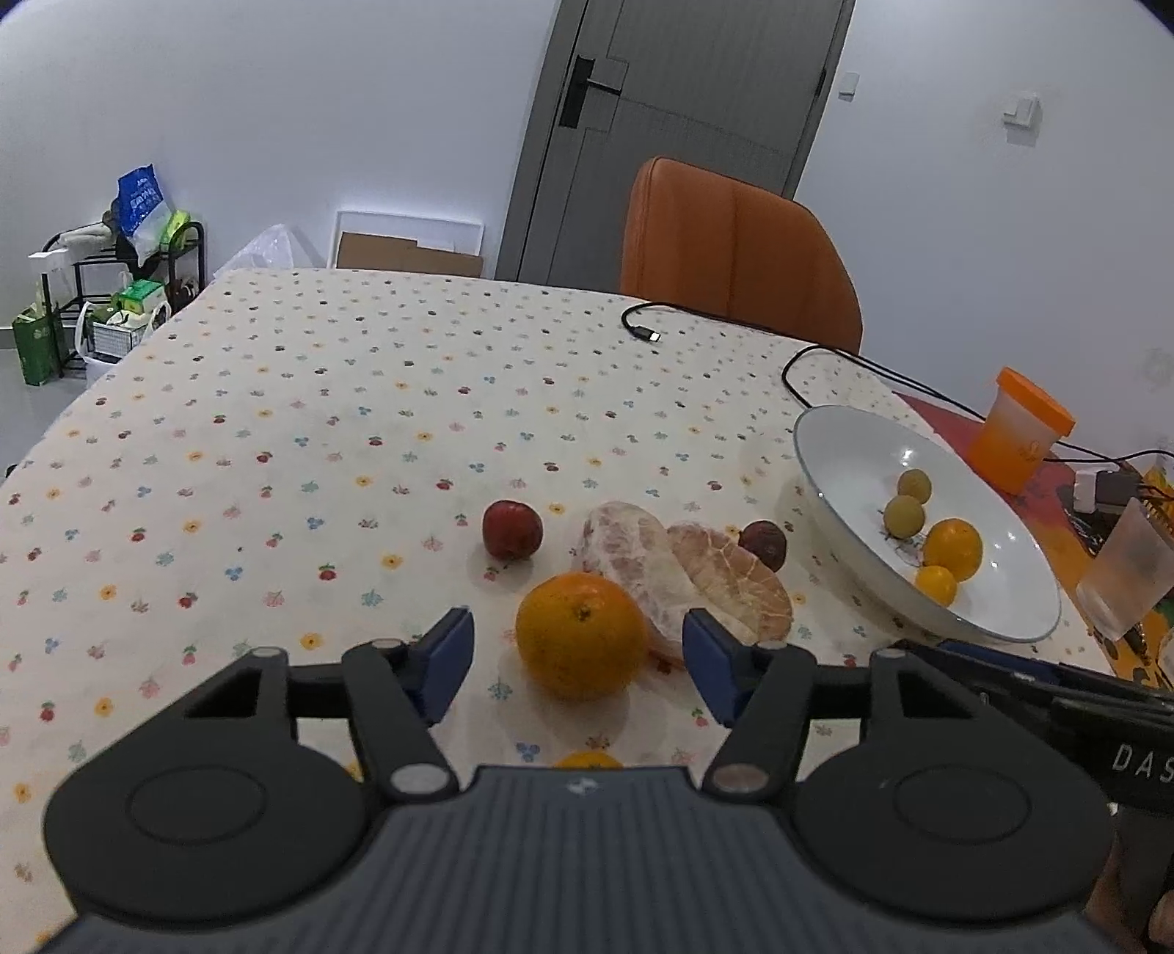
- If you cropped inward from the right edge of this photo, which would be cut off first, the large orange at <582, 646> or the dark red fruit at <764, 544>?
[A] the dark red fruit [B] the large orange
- [A] the dark red fruit
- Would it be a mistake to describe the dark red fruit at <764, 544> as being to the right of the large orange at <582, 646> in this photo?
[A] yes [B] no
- [B] no
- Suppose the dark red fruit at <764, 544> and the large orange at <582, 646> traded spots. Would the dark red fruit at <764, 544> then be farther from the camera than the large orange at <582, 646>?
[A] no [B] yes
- [A] no
